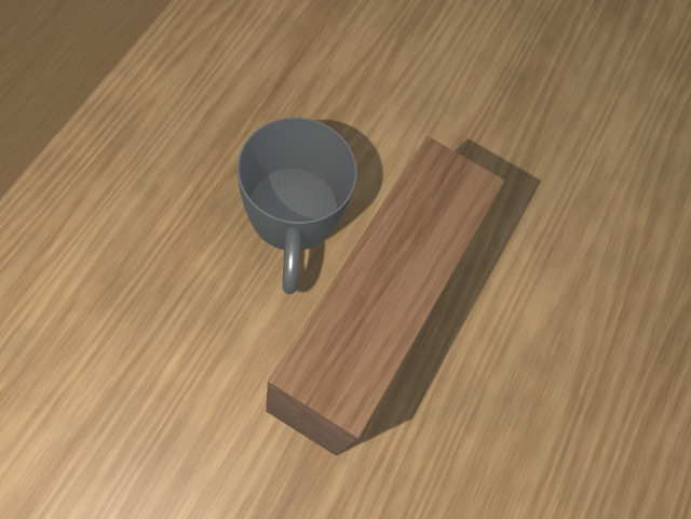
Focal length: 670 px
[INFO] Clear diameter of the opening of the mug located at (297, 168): 7.7 centimeters
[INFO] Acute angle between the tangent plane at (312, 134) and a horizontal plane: 87°
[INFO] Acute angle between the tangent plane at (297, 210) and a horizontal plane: 0°
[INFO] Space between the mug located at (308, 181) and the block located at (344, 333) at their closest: 2.4 centimeters
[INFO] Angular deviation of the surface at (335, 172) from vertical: 7°
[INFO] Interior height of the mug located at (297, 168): 6.0 centimeters
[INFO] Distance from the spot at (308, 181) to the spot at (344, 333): 17.9 centimeters
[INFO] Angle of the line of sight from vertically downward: 22°
